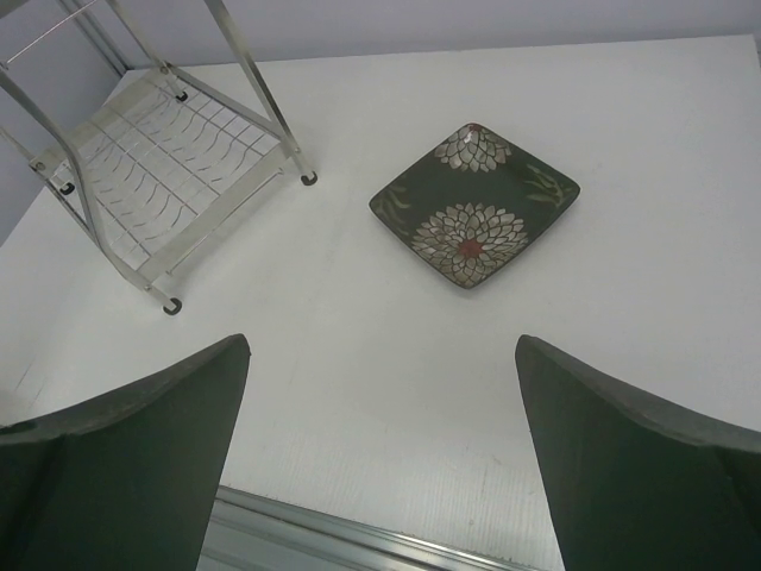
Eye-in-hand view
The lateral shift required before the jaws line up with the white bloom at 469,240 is four inches to the right.
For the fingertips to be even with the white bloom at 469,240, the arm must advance thirteen inches.
